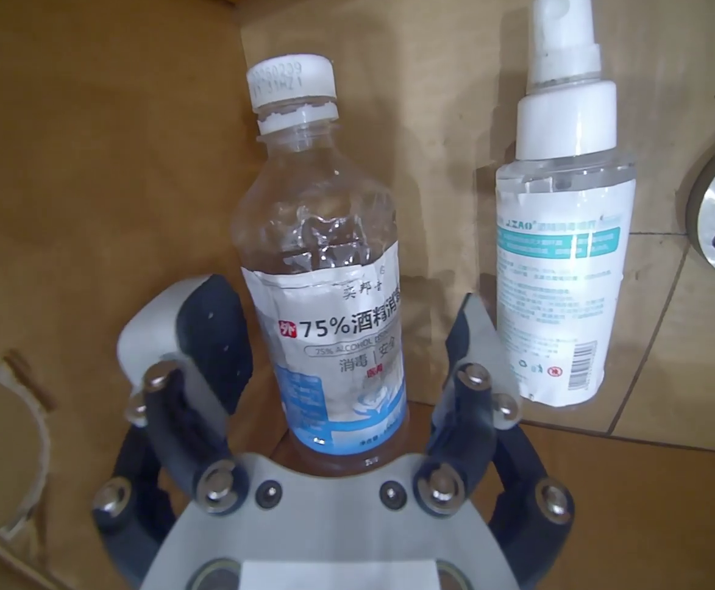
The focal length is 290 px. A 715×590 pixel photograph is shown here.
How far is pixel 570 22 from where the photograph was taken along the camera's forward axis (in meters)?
0.093

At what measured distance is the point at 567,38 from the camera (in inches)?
3.74

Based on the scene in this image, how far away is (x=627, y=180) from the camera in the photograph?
10.5 cm

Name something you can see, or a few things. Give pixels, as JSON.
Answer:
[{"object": "clear white-capped plastic bottle", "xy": [319, 281]}, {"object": "clear white-nozzled spray bottle", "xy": [564, 268]}]

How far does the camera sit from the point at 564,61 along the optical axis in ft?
0.321
